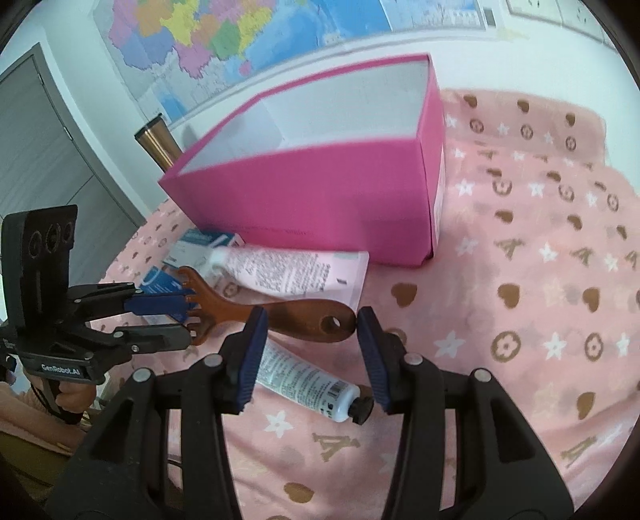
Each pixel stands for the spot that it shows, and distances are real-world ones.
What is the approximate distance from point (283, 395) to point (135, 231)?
5.131ft

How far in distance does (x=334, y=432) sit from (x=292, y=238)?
0.16 m

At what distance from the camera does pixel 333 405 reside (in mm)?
111

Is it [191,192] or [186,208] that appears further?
[186,208]

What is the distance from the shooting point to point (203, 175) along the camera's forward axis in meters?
0.19

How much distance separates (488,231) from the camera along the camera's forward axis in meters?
0.16

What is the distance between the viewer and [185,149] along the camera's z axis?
64.8cm

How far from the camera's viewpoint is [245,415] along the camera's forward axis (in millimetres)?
141

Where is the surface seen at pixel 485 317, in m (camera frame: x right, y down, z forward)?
(0.112, 0.042, 0.123)

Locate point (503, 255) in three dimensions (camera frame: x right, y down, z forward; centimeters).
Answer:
(14.2, 0.3, 14.1)

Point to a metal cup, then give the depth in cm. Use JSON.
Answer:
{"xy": [154, 144], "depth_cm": 45.0}

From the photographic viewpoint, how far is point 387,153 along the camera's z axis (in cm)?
10.7

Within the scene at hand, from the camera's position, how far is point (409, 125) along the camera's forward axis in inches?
11.78

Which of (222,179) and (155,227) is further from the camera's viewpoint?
(155,227)

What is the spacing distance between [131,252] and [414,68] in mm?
590

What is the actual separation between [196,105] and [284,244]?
0.50 meters

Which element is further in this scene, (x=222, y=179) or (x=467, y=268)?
(x=222, y=179)

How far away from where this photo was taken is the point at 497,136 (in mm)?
231
